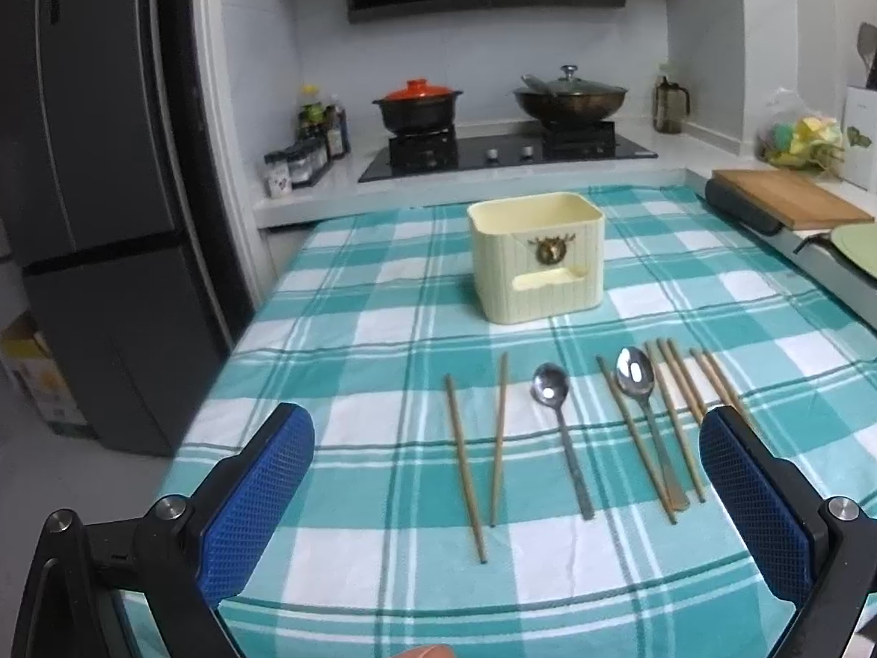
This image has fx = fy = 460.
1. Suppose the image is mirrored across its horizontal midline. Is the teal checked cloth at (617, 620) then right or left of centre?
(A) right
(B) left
A
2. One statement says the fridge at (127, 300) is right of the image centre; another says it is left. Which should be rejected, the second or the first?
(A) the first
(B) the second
A
